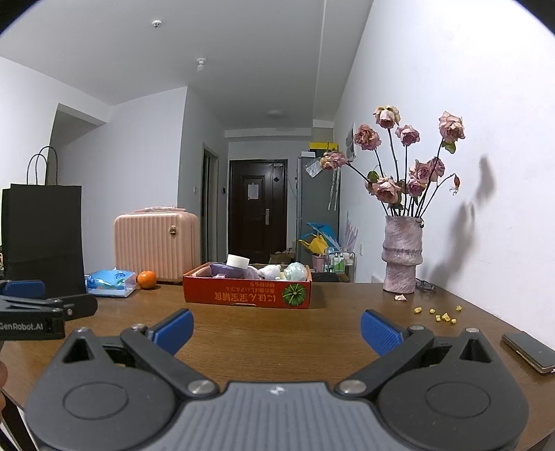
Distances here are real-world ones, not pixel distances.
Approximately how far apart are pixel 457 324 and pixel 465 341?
0.548 metres

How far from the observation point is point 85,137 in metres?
2.898

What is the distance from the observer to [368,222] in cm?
191.3

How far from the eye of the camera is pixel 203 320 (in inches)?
20.83

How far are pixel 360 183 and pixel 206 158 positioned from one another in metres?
2.872

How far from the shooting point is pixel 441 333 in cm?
44.5

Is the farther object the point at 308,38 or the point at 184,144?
the point at 184,144

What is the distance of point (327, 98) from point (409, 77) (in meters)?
2.391

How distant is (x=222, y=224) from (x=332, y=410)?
195.83 inches

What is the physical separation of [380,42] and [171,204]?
277.7 centimetres

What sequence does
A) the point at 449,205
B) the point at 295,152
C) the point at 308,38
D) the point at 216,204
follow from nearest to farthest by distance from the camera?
the point at 449,205 < the point at 308,38 < the point at 216,204 < the point at 295,152

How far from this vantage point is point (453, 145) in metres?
0.539

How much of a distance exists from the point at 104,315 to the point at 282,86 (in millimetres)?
3387

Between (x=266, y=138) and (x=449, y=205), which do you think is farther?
(x=266, y=138)

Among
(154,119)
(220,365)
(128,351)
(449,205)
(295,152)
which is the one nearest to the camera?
(128,351)

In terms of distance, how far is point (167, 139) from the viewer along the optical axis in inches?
112.00

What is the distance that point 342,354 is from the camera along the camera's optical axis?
40.3cm

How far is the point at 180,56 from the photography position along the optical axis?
6.698ft

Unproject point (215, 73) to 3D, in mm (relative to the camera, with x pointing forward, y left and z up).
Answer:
(2510, 761, 2130)

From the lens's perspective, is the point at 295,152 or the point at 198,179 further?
the point at 295,152

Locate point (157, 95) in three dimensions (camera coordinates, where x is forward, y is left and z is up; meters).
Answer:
(2.777, 1.654, 2.119)

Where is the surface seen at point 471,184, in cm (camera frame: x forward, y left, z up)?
(60.8, -59.0, 20.3)

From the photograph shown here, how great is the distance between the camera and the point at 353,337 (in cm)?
46.4
